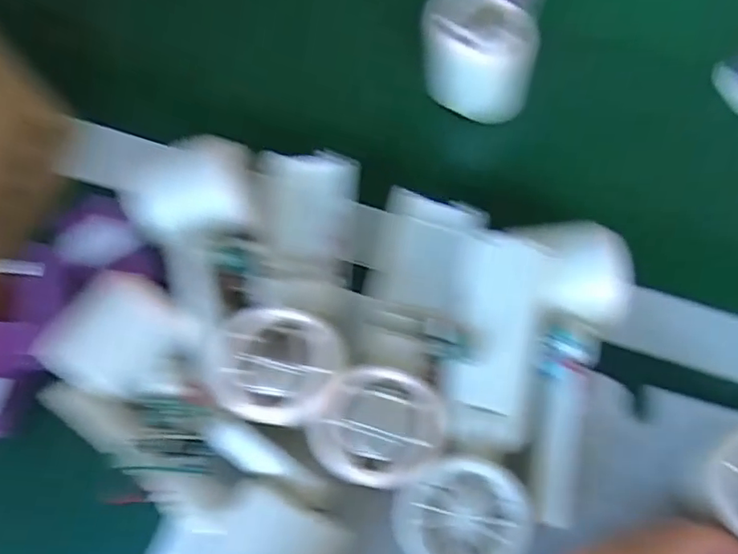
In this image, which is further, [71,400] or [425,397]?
[71,400]

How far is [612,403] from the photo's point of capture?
29.9cm

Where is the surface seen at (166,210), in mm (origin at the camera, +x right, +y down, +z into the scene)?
(-107, -34, 333)

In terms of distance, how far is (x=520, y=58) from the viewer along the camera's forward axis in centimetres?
38.1

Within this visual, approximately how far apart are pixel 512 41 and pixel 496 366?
0.221 meters

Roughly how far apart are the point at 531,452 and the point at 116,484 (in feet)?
0.625

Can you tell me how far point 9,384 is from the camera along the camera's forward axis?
0.342 meters

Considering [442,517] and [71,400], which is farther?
[71,400]

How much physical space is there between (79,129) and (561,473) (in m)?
0.336

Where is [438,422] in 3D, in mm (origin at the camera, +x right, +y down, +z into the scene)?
(33, 70, 263)

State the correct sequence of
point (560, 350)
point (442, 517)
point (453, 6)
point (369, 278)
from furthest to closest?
point (453, 6) → point (369, 278) → point (560, 350) → point (442, 517)

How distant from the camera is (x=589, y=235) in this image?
29.5 cm

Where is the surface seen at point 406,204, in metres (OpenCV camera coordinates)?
(0.023, -0.040, 0.331)

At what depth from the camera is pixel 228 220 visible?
33.4cm

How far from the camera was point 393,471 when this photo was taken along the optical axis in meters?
0.252

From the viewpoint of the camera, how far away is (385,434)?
10.15 inches

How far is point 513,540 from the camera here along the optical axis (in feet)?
0.760

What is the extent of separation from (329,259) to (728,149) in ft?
2.213

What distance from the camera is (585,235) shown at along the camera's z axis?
296 millimetres

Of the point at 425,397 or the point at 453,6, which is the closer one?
the point at 425,397

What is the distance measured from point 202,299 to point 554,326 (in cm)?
18.4

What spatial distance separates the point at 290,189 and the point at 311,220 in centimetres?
2.3

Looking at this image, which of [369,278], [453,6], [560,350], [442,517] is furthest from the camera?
[453,6]
